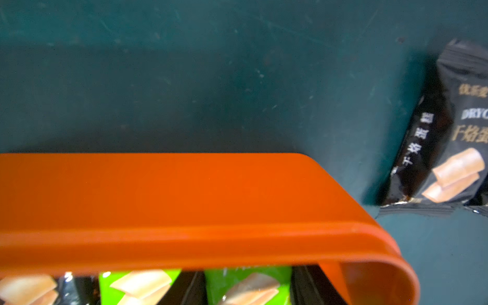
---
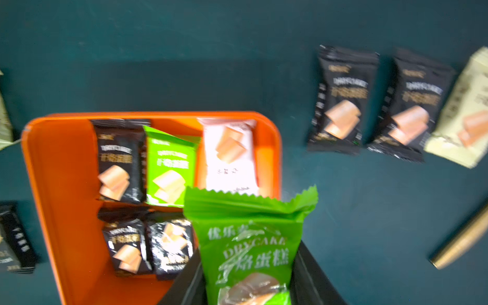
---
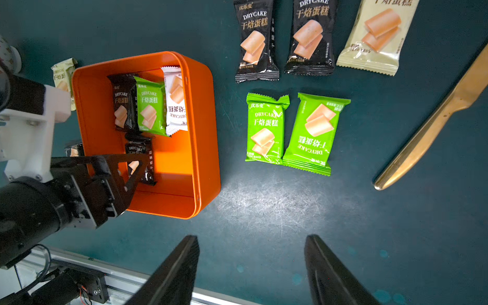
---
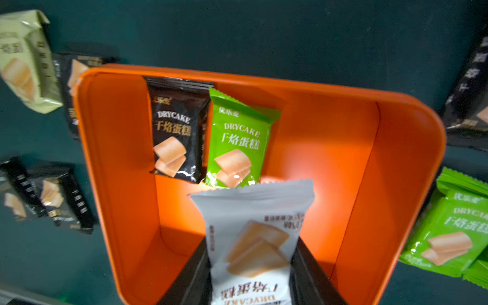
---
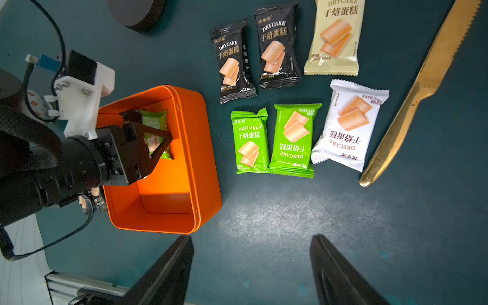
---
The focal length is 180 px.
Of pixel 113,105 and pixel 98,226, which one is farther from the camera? pixel 98,226
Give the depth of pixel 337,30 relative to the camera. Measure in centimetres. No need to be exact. around 18 cm
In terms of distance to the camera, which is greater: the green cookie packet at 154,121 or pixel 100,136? the green cookie packet at 154,121
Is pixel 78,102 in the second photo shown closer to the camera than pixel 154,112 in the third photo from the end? yes
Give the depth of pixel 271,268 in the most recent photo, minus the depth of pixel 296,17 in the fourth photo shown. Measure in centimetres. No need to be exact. 14 cm
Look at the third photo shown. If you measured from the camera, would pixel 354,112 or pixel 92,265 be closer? pixel 354,112
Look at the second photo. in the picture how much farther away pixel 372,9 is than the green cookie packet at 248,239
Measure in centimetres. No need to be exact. around 9 cm
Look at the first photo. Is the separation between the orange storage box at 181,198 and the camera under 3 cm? no
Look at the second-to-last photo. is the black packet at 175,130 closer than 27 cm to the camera yes
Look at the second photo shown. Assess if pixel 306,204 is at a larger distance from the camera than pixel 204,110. no
